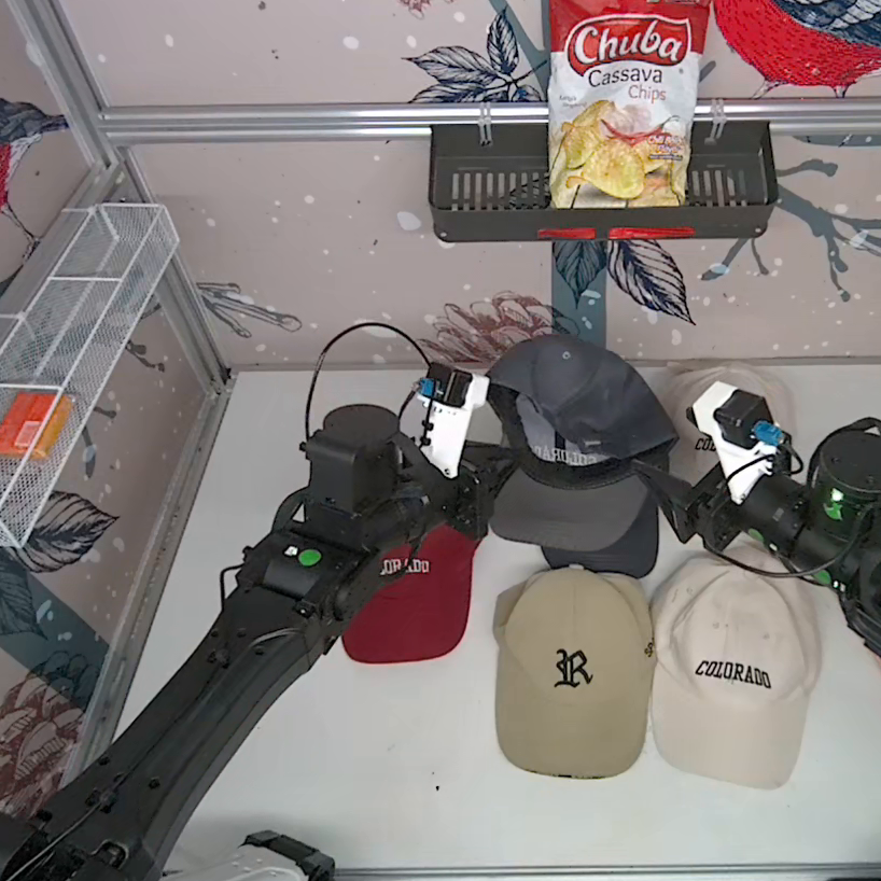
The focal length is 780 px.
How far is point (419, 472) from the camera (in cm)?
66.8
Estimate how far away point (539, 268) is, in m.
1.166
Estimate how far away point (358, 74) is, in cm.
92.9
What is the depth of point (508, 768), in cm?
83.8
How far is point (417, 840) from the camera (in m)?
0.816
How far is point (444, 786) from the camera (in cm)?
83.6
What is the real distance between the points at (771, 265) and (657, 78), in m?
0.408
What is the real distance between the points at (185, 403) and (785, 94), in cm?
97.8
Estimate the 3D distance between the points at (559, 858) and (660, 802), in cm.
12.1
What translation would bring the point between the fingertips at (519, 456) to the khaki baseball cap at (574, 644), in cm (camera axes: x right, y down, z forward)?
5.7, 21.2, 10.7
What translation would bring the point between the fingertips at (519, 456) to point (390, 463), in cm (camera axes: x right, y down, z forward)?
-9.1, 0.0, -16.6
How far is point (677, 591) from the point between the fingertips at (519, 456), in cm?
28.5
